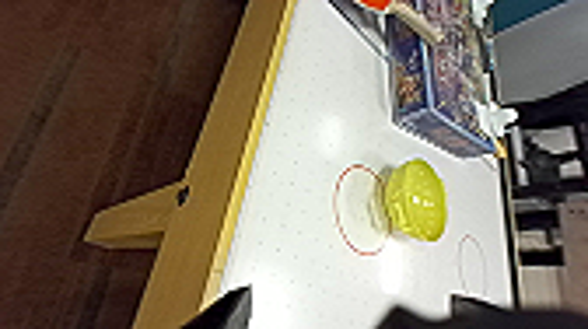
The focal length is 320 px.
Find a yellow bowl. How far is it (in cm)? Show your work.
Pixel: (425, 211)
Opposite edges: (416, 162), (416, 236)
Size in pixels = 236 - 162 = 74 px
Physical size ≈ 11.2 cm
Distance = focal length · physical size / size in pixels = 320 · 11.2 / 74 = 48.4 cm
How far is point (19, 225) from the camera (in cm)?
79.2
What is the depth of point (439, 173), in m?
0.64
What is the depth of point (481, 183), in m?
0.77
